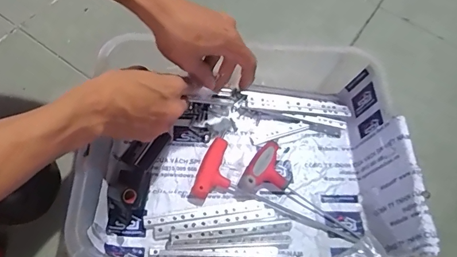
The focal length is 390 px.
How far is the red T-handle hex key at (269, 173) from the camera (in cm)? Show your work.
Endpoints: (238, 183), (357, 236)
Physical size ≈ 15.4 cm
Apparent size = √((357 − 238)² + (236 − 183)²) = 130 px
Distance from the camera = focal length × physical size ÷ apparent size = 390 × 15.4 ÷ 130 = 46.2 cm
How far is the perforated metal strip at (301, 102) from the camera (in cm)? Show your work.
Endpoints: (239, 102), (351, 113)
Physical size ≈ 14.9 cm
Apparent size = √((351 − 239)² + (113 − 102)²) = 113 px
Distance from the camera = focal length × physical size ÷ apparent size = 390 × 14.9 ÷ 113 = 51.4 cm
